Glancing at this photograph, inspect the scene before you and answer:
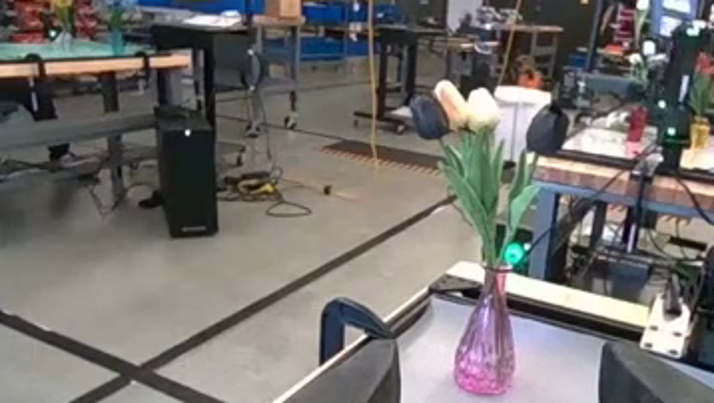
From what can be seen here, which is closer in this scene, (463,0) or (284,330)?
(284,330)

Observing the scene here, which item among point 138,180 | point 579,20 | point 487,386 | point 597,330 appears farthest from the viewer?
point 579,20

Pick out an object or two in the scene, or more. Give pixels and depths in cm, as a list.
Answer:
- pink vase (485,350): 68.7 cm

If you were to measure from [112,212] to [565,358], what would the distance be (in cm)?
353.0

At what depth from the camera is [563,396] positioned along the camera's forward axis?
678 mm

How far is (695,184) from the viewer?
1639 mm

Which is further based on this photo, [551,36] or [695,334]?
[551,36]

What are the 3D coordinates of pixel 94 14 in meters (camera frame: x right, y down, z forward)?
(-1.398, -0.999, 3.838)

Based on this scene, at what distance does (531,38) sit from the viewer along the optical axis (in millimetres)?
5207

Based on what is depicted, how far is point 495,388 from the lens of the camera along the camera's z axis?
26.92 inches

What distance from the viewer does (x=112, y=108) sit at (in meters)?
3.85

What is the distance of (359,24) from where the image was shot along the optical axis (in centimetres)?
583.1

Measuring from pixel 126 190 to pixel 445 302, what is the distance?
11.817 ft

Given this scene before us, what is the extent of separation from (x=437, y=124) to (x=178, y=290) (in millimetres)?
2534

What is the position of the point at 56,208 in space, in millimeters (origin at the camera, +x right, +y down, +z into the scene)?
(-1674, 54, 3926)

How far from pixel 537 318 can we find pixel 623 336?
117 millimetres

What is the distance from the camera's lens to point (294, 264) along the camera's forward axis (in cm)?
327.5

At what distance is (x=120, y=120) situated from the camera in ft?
12.27
